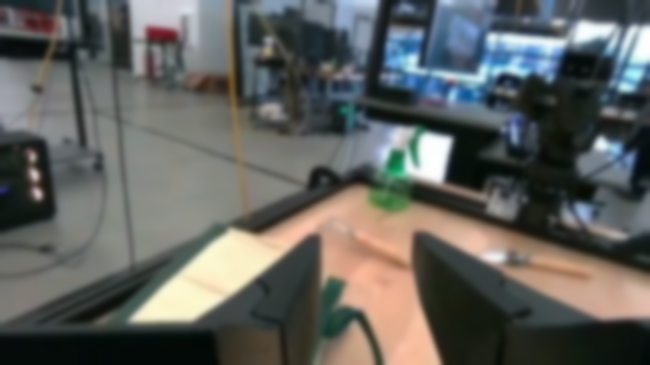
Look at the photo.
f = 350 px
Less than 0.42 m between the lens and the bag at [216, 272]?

Yes.

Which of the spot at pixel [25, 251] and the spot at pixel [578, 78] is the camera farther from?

spot at pixel [25, 251]

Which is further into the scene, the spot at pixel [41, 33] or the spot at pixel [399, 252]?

spot at pixel [41, 33]

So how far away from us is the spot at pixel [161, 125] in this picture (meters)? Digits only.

4.3

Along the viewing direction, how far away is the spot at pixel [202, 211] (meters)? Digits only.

2.4

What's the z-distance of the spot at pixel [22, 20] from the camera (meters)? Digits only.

2.3

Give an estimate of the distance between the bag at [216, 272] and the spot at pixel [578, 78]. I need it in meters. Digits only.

0.5

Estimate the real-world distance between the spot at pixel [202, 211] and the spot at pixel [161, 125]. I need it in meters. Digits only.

2.4

